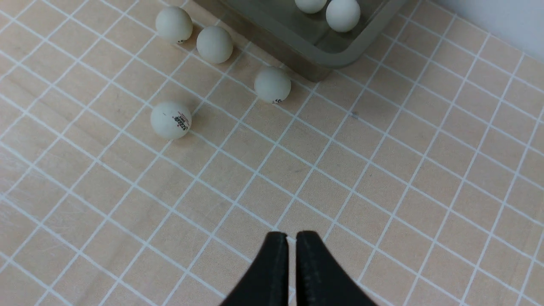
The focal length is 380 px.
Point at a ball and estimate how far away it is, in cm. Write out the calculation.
Location: (171, 114)
Opposite edges: (150, 120), (191, 120)
Size in the image = 191 - 150 = 41 px
Actual size ≈ 3.9 cm
Distance from the camera = focal length × actual size / size in the image = 380 × 3.9 / 41 = 36.1 cm
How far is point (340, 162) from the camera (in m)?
0.416
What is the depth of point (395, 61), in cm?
46.6
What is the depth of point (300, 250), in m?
0.101
